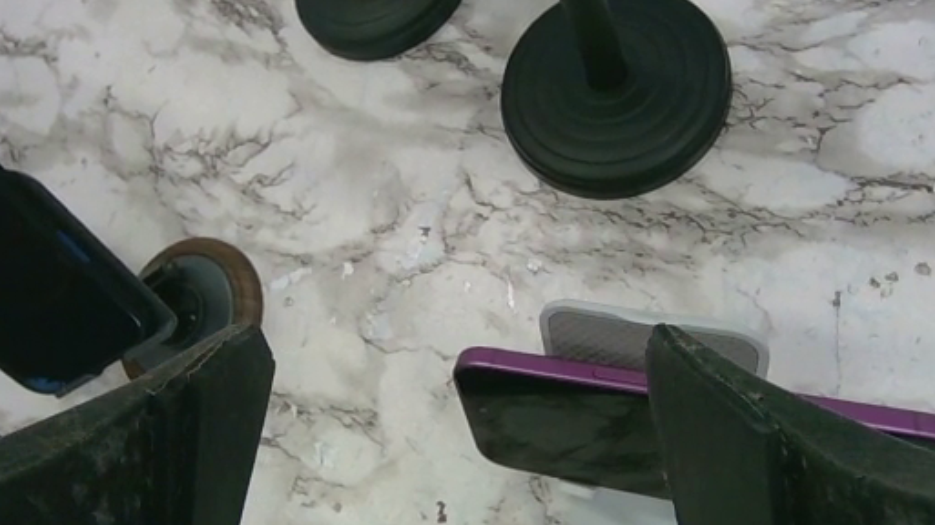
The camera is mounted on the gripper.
approach-axis distance from the fingertips to the low round stand at 356,26 ... 27.5 cm
the low round stand at 356,26 sideways distance from gripper ... left 6.3 cm
axial distance tip to the purple phone ... 2.6 cm
the purple phone sideways correction ... right 3.1 cm
